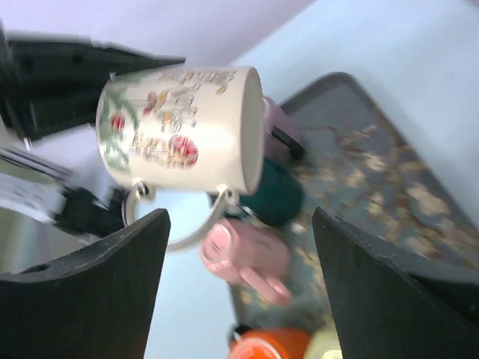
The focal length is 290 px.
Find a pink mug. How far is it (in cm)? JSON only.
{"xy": [240, 252], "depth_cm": 33.6}
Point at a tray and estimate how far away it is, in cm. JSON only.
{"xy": [360, 172], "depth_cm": 40.3}
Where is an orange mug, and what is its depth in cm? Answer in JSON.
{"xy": [275, 343], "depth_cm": 29.5}
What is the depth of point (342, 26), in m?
0.54
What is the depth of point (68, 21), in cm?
60.4
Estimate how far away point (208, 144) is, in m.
0.19
